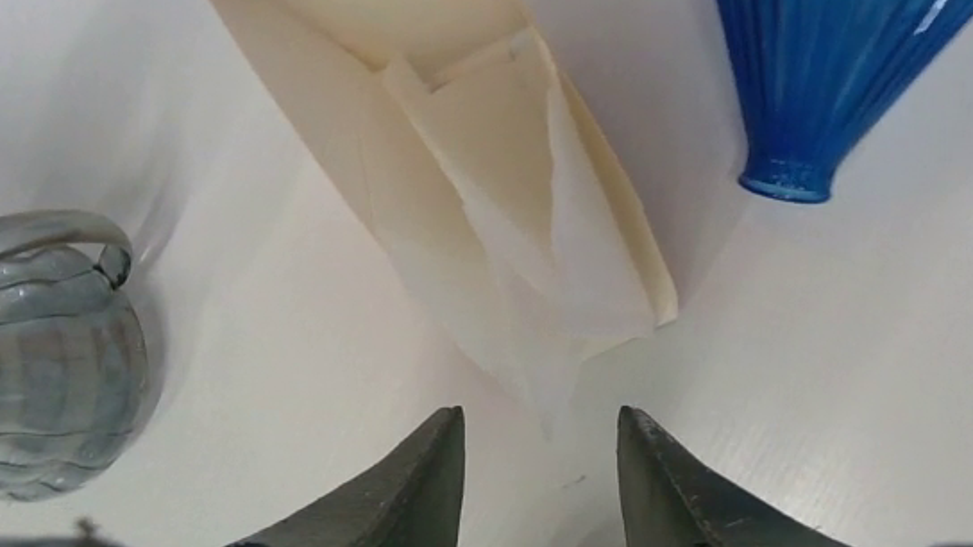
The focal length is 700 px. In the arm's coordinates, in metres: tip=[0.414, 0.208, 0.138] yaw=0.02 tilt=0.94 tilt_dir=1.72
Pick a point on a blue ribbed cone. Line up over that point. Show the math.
Blue ribbed cone: pixel (850, 34)
Where the gripper would land: (597, 399)
Offset right in the image ≈ 0.083 m
Offset up in the image ≈ 0.113 m
Image right, in the arm's axes = (cos(yaw), sin(yaw)) = (cos(0.02), sin(0.02)) = (1.000, 0.020)
Image up, in the arm's axes = (-sin(yaw), cos(yaw)) = (-0.020, 1.000)
Move = offset right · image right + offset up · image up = 0.083 · (1.000, 0.020) + 0.113 · (-0.020, 1.000) = (0.081, 0.115) m
Target = tip + move = (0.414, 0.208) + (0.081, 0.115) = (0.495, 0.323) m
Length of the move = √(0.081² + 0.115²) = 0.141 m
Lined up before the move (within 0.02 m)? 0.141 ≥ 0.02, so no
